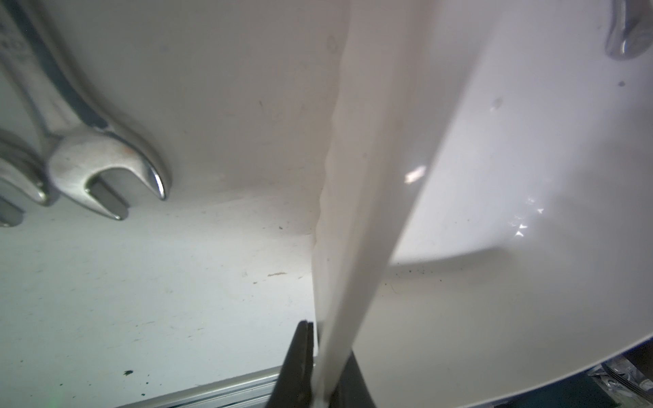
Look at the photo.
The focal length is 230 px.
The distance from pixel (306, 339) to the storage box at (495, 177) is 10.9 cm.
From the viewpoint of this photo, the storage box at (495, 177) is 10.9 cm away.
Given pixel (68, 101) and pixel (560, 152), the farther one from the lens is pixel (560, 152).
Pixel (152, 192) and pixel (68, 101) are 3.4 cm apart.
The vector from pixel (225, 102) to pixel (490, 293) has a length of 18.0 cm.
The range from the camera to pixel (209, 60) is 6.9 cm.
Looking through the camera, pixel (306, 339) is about 8.0 cm away.
